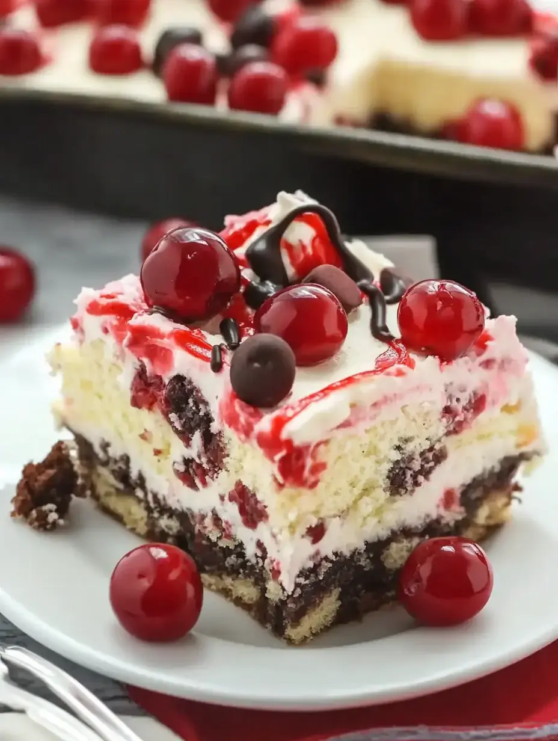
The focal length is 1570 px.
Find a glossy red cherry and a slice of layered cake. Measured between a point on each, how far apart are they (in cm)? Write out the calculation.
Glossy red cherry: at (190, 275), depth ~ 31.6 cm
Slice of layered cake: at (294, 412), depth ~ 29.8 cm
Gap in the image plane ~ 3.4 cm
Depth gap = 31.6 - 29.8 = 1.8 cm
Straight-line distance = sqrt(gap in the image plane**2 + depth gap**2) = sqrt(3.4**2 + 1.8**2) = 3.8 cm
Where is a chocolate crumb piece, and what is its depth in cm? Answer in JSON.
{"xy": [47, 489], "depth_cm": 33.8}
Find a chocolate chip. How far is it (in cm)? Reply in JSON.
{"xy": [263, 370], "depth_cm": 29.7}
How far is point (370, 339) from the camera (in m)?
0.321
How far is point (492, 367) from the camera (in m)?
0.327
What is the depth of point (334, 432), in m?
0.302
